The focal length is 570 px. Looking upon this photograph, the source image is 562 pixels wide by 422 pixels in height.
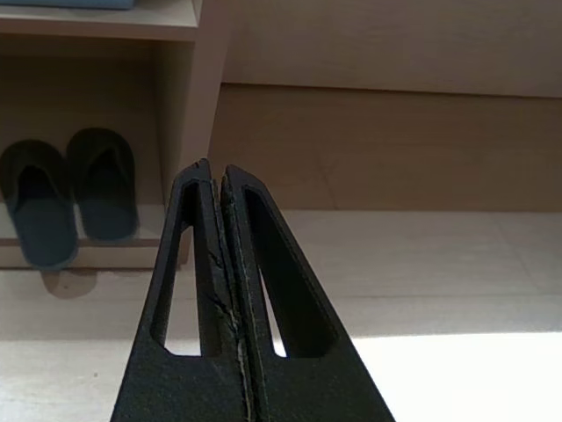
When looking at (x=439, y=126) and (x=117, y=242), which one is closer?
(x=117, y=242)

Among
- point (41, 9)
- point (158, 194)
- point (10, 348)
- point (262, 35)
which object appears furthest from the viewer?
point (262, 35)

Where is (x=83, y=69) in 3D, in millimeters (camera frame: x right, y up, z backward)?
(-389, 282, -1067)

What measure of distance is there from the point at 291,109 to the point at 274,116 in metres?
0.05

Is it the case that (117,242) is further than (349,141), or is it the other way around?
(349,141)

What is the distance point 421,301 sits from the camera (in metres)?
1.00

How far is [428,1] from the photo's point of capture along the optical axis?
1249 millimetres

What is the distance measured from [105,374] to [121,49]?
656 mm

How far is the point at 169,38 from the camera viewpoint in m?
0.61

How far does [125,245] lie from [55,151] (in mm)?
220

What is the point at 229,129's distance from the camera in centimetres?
118.2

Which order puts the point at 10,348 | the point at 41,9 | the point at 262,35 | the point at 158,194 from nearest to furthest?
the point at 41,9 < the point at 10,348 < the point at 158,194 < the point at 262,35

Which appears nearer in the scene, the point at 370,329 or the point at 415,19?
the point at 370,329

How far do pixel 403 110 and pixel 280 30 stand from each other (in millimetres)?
350

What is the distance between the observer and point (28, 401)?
0.70 meters

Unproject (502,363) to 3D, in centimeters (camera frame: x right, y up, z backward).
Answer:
(33.3, -23.3, -95.3)

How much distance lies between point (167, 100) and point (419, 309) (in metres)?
0.53

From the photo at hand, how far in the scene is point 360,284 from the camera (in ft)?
3.25

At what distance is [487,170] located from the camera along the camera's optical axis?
1.28 meters

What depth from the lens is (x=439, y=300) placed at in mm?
1010

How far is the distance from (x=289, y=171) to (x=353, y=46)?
353 mm

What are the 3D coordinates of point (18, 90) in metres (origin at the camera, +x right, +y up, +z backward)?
(-0.488, 0.225, -0.984)

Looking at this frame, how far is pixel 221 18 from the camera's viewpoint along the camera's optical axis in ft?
1.98
